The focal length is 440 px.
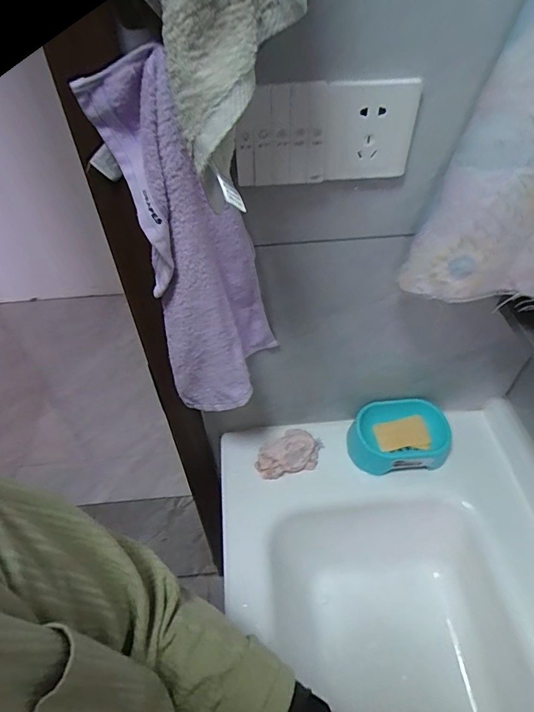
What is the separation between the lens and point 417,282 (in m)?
0.48

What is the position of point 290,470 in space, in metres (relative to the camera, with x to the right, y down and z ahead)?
(0.038, 0.187, 0.714)

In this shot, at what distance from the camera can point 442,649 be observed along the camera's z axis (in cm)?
66.8

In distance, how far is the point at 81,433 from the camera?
1696mm

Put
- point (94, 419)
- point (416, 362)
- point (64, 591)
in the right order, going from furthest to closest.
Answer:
point (94, 419), point (416, 362), point (64, 591)

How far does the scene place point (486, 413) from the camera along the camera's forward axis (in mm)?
756

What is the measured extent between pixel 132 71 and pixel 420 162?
0.949ft

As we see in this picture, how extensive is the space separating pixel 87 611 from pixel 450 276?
437 mm

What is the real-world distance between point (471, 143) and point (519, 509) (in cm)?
52.7

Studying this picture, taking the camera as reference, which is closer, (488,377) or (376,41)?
(376,41)

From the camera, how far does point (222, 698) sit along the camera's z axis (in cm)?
34.6

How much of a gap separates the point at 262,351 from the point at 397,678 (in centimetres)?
53.8

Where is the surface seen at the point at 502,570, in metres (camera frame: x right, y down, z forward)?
(0.346, 0.316, 0.643)

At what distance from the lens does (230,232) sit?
17.86 inches

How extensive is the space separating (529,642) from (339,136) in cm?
69.4

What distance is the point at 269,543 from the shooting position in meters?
0.70

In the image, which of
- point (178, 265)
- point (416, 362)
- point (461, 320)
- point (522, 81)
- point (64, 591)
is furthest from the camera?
point (416, 362)

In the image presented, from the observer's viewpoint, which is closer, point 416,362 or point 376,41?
point 376,41

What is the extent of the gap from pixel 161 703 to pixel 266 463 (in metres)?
0.40

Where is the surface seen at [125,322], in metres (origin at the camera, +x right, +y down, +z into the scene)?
(-0.610, -0.146, 1.895)

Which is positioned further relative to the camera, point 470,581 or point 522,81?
point 470,581

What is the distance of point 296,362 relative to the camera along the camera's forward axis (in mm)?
680

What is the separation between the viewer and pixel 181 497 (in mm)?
1503
